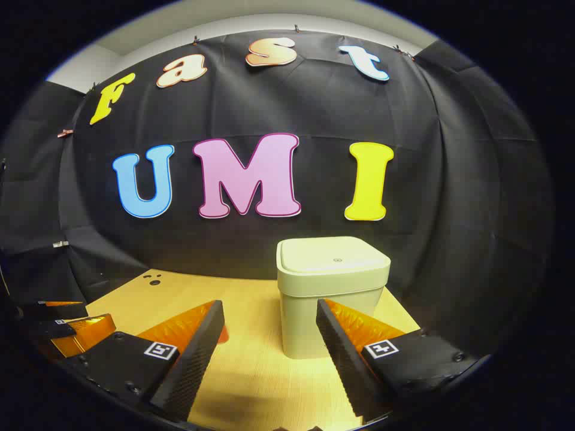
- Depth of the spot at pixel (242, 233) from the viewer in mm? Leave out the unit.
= 673
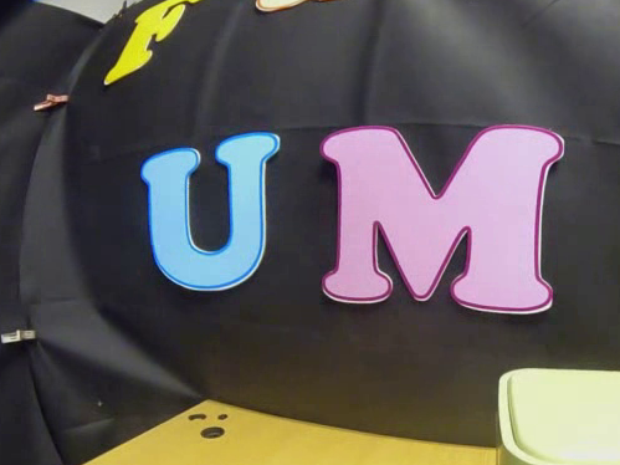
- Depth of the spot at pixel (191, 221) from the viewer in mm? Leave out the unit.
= 723
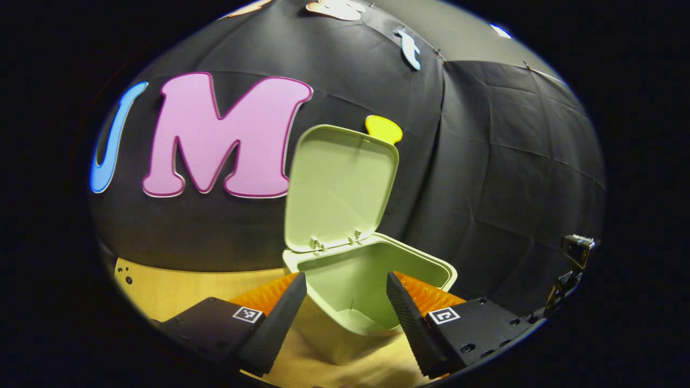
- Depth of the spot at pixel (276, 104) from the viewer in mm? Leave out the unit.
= 300
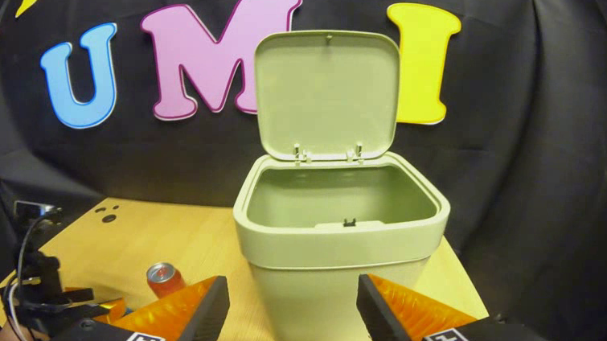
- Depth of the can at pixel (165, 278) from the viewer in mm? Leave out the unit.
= 314
